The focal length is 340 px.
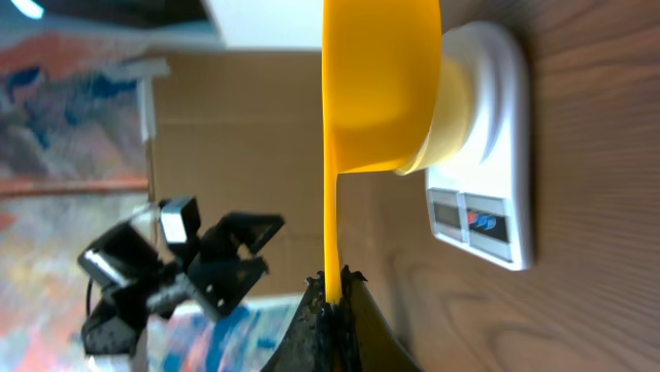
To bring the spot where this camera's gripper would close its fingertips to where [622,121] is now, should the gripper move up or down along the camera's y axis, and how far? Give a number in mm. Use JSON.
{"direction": "up", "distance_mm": 72}

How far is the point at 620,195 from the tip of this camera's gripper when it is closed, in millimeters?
210

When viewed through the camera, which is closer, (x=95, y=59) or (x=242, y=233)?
(x=242, y=233)

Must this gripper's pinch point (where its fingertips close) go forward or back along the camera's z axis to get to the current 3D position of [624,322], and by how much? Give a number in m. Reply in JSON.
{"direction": "forward", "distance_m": 0.108}

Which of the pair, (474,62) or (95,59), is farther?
(95,59)

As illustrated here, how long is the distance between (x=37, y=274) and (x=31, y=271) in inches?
0.76

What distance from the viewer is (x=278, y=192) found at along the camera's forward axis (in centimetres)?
110.4

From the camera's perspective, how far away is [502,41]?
0.270m

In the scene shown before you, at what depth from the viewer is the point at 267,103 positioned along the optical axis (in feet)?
3.560

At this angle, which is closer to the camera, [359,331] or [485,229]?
[359,331]

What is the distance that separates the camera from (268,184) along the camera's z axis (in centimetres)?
109.7

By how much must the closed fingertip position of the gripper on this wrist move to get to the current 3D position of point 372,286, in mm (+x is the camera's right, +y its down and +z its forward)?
(105, 198, 666)

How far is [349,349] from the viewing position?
0.208 feet

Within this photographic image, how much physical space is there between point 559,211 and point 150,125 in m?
1.090

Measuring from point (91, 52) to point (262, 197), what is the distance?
676 millimetres

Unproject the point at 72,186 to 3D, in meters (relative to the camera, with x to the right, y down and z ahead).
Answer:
(-0.782, 0.008, 1.020)

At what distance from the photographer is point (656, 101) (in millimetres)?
181

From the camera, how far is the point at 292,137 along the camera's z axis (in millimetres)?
1101

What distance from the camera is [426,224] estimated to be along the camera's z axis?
471mm

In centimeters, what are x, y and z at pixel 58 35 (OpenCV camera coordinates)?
(-79.8, -44.0, 98.5)

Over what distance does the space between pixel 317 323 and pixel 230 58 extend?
112.2cm

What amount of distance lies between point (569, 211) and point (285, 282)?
99.0cm

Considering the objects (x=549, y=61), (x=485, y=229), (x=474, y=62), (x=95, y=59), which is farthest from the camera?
(x=95, y=59)

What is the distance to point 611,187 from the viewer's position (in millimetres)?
207

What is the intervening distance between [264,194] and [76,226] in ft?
1.917

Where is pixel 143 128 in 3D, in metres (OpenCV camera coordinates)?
(-0.568, -0.172, 1.034)

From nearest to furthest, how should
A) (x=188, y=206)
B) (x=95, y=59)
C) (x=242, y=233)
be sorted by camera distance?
(x=188, y=206), (x=242, y=233), (x=95, y=59)
